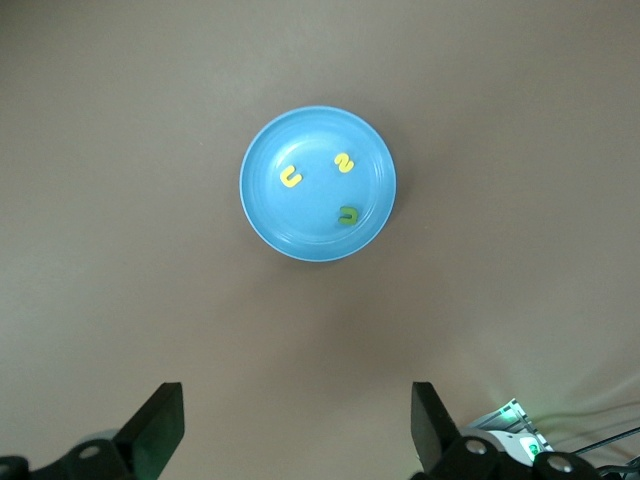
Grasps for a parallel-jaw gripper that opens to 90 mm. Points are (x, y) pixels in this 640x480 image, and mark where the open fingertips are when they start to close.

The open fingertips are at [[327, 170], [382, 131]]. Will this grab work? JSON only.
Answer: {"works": true}

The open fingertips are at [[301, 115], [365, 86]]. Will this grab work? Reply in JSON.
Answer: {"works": false, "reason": "finger_hits_object"}

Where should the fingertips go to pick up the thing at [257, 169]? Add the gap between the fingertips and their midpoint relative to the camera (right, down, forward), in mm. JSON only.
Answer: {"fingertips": [[324, 167], [386, 138]], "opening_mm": 87, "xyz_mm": [41, -118, 500]}

